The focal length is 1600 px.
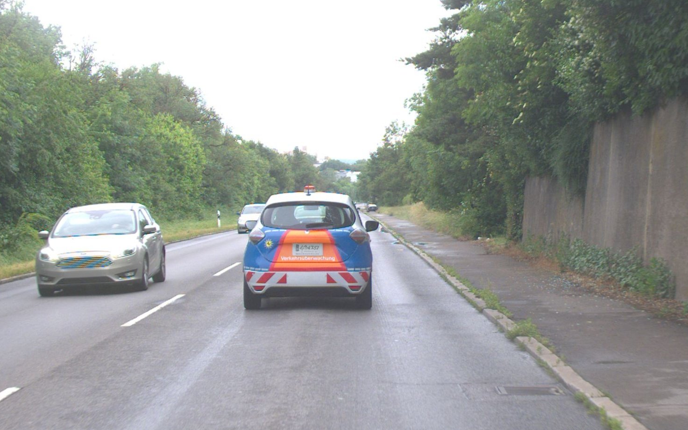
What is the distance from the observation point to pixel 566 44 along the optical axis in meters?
26.2

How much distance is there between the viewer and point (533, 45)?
92.7ft

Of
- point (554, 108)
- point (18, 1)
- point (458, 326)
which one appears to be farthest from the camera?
point (18, 1)

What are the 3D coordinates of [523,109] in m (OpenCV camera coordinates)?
(3.44, -2.01, 30.61)

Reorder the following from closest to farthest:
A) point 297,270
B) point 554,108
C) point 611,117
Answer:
point 297,270 → point 611,117 → point 554,108

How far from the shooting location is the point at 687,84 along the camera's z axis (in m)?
18.5

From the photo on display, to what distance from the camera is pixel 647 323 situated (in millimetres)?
17516

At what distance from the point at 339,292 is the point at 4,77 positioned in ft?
91.3

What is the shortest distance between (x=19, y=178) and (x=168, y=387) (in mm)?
40832

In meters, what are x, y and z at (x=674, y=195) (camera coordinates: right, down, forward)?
(4.27, -0.25, 20.61)

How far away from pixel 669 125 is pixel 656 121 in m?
0.71

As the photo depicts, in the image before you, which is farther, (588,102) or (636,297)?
(588,102)

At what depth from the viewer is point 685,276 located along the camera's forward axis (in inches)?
764

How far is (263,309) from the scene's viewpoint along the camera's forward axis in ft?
66.2

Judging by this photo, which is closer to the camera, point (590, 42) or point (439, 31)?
point (590, 42)

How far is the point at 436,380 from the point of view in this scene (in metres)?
13.1

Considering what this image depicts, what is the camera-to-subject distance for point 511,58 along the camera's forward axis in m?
30.6

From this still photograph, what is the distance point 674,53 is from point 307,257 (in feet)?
16.9

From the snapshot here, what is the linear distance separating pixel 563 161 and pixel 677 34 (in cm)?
1258

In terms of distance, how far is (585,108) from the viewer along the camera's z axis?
27.9 metres

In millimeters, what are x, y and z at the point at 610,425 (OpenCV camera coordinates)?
(1723, 1352, 10330)

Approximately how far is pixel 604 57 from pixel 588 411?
43.6 feet

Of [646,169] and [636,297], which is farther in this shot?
[646,169]
